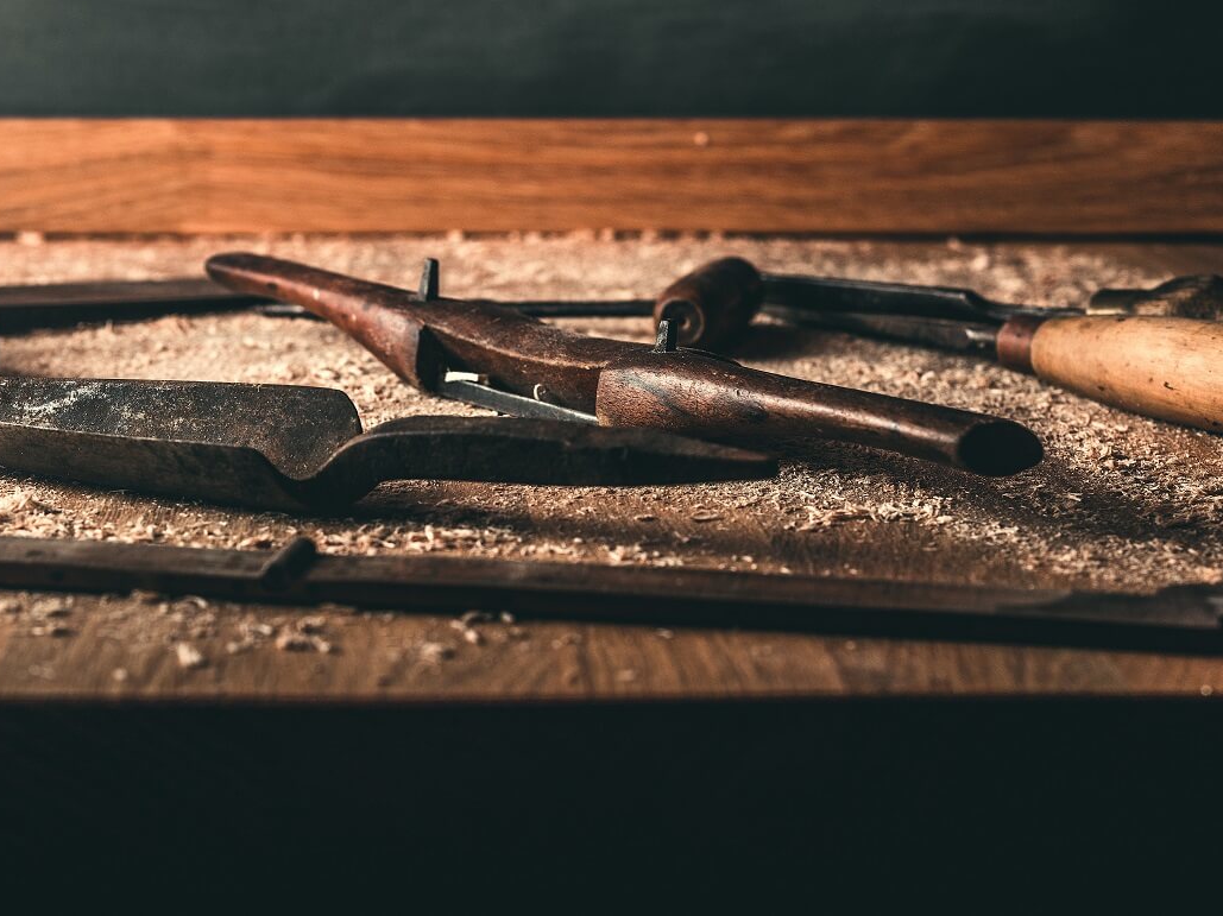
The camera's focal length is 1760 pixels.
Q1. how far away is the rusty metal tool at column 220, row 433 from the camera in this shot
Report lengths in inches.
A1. The rusty metal tool at column 220, row 433 sits about 15.5 inches away.

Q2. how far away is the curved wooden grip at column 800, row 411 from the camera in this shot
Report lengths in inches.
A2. The curved wooden grip at column 800, row 411 sits about 14.3 inches away.

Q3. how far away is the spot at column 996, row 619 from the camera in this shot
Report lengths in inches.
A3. The spot at column 996, row 619 sits about 12.9 inches away.

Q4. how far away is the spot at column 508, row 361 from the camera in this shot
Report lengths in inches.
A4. The spot at column 508, row 361 sits about 17.3 inches away.

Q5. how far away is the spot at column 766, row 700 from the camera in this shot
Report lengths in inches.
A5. The spot at column 766, row 700 sits about 12.4 inches away.

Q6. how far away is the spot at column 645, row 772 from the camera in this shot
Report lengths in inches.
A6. The spot at column 645, row 772 sits about 12.7 inches away.

